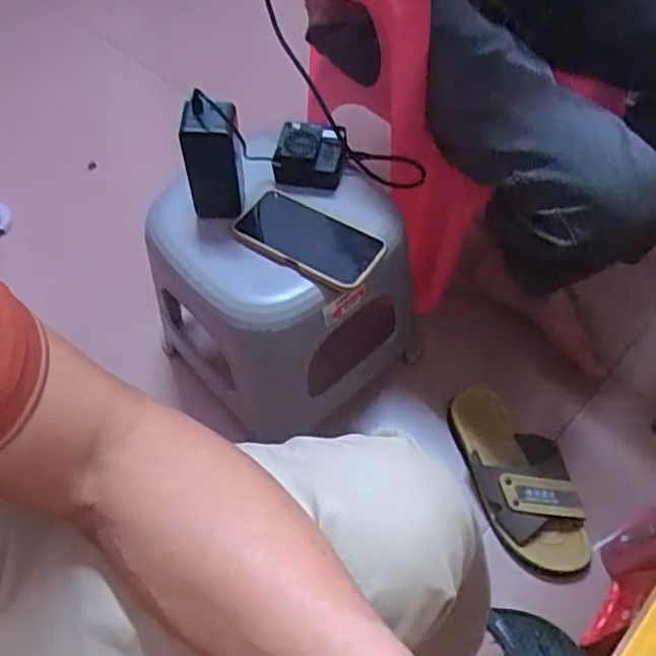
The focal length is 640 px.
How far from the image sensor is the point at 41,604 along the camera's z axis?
1.192 feet

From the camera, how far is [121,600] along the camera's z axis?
1.175 feet

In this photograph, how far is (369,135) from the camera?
897mm

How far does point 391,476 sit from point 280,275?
1.276ft

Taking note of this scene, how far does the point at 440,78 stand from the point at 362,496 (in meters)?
0.617

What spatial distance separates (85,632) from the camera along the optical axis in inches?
14.07

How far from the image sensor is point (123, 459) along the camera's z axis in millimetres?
330

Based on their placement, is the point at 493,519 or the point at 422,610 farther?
the point at 493,519

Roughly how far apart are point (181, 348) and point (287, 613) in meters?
0.665

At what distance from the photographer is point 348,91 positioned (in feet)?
2.746

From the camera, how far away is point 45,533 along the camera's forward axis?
0.370 m

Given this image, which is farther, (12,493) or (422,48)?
(422,48)

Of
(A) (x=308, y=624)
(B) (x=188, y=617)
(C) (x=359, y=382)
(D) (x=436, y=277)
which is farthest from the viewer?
(D) (x=436, y=277)

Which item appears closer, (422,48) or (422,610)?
(422,610)

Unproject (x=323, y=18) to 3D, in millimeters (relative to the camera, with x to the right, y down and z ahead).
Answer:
(-6, -381, 784)

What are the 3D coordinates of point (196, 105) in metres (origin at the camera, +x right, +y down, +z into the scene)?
(-0.130, -0.220, 0.628)

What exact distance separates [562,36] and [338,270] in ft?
1.245

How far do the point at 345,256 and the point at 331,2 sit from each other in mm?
295

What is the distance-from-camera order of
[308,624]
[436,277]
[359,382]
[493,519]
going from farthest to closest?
1. [436,277]
2. [359,382]
3. [493,519]
4. [308,624]

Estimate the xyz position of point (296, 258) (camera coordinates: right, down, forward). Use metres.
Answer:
(-0.035, -0.075, 0.690)

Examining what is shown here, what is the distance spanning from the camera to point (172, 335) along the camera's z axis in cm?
90.2

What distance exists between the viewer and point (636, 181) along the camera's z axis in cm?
63.5

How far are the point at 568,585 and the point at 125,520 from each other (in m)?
0.660
